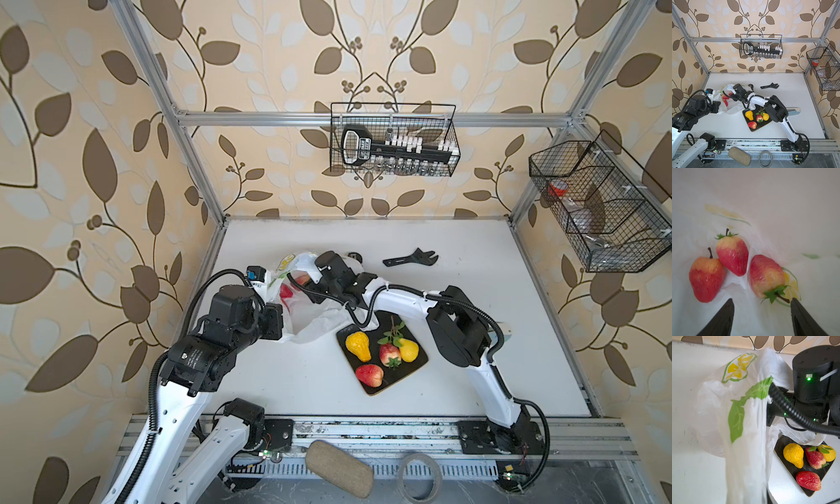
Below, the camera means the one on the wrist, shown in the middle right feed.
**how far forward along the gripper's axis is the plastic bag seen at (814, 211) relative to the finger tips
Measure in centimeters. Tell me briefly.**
Still 21.9 cm.

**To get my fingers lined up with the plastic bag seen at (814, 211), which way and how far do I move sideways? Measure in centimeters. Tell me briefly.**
Just about 15.0 cm to the right.

